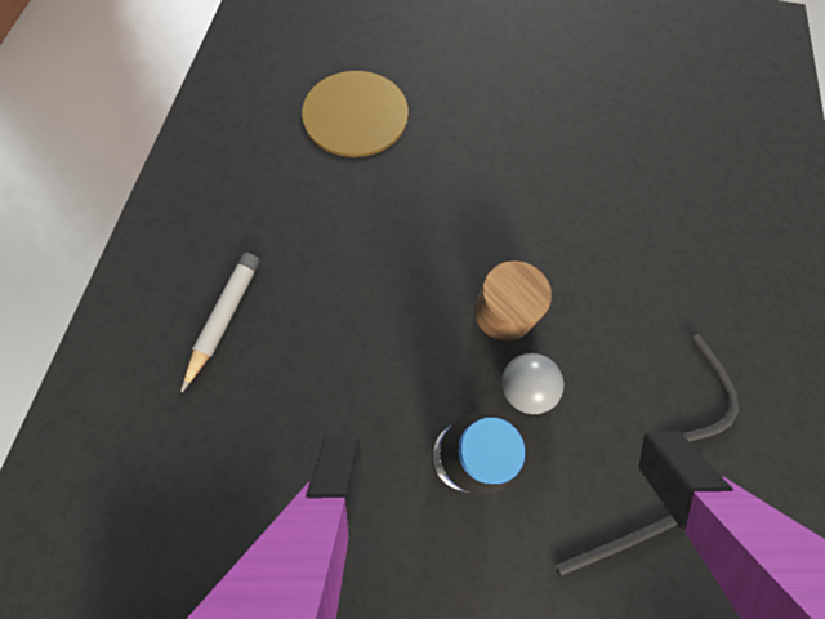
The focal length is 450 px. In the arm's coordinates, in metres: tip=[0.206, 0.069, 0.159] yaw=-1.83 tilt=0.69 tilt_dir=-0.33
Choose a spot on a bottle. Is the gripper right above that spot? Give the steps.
Bottle: at (478, 453)
Going straight down, the gripper lands at: (446, 462)
Offset right in the picture ≈ 0.013 m
Offset up in the picture ≈ 0.003 m
Picture right, in the arm's axes = (cos(yaw), sin(yaw)) = (cos(-1.83), sin(-1.83)) = (-0.256, -0.967)
Picture up, in the arm's axes = (-sin(yaw), cos(yaw)) = (0.967, -0.256)
Move = offset right * picture right + offset up * picture up = 0.013 * (-0.256, -0.967) + 0.003 * (0.967, -0.256) = (0.000, -0.013) m
Target = tip + move = (0.206, 0.069) + (0.000, -0.013) = (0.206, 0.056) m
Length of the move = sqrt(0.000^2 + (-0.013)^2) = 0.013 m
Lined up (within 0.02 m)? 0.013 < 0.02, so yes
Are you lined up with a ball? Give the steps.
Ball: at (533, 383)
Going straight down, the gripper lands at: (446, 462)
Offset right in the picture ≈ 0.065 m
Offset up in the picture ≈ 0.049 m
Picture right, in the arm's axes = (cos(yaw), sin(yaw)) = (cos(-1.83), sin(-1.83)) = (-0.256, -0.967)
Picture up, in the arm's axes = (-sin(yaw), cos(yaw)) = (0.967, -0.256)
Move = offset right * picture right + offset up * picture up = 0.065 * (-0.256, -0.967) + 0.049 * (0.967, -0.256) = (0.031, -0.075) m
Target = tip + move = (0.206, 0.069) + (0.031, -0.075) = (0.237, -0.006) m
Length of the move = sqrt(0.031^2 + (-0.075)^2) = 0.081 m
Lined up (within 0.02 m)? 0.081 >= 0.02, so no
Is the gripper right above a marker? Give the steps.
Marker: at (221, 315)
Going straight down, the gripper lands at: (446, 462)
Offset right in the picture ≈ -0.159 m
Offset up in the picture ≈ 0.110 m
Picture right, in the arm's axes = (cos(yaw), sin(yaw)) = (cos(-1.83), sin(-1.83)) = (-0.256, -0.967)
Picture up, in the arm's axes = (-sin(yaw), cos(yaw)) = (0.967, -0.256)
Move = offset right * picture right + offset up * picture up = -0.159 * (-0.256, -0.967) + 0.110 * (0.967, -0.256) = (0.147, 0.126) m
Target = tip + move = (0.206, 0.069) + (0.147, 0.126) = (0.353, 0.195) m
Length of the move = sqrt(0.147^2 + 0.126^2) = 0.194 m
Lined up (within 0.02 m)? 0.194 >= 0.02, so no
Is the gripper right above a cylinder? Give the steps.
Cylinder: at (512, 301)
Going straight down, the gripper lands at: (446, 462)
Offset right in the picture ≈ 0.056 m
Offset up in the picture ≈ 0.108 m
Picture right, in the arm's axes = (cos(yaw), sin(yaw)) = (cos(-1.83), sin(-1.83)) = (-0.256, -0.967)
Picture up, in the arm's axes = (-sin(yaw), cos(yaw)) = (0.967, -0.256)
Move = offset right * picture right + offset up * picture up = 0.056 * (-0.256, -0.967) + 0.108 * (0.967, -0.256) = (0.090, -0.082) m
Target = tip + move = (0.206, 0.069) + (0.090, -0.082) = (0.296, -0.013) m
Length of the move = sqrt(0.090^2 + (-0.082)^2) = 0.122 m
Lined up (within 0.02 m)? 0.122 >= 0.02, so no
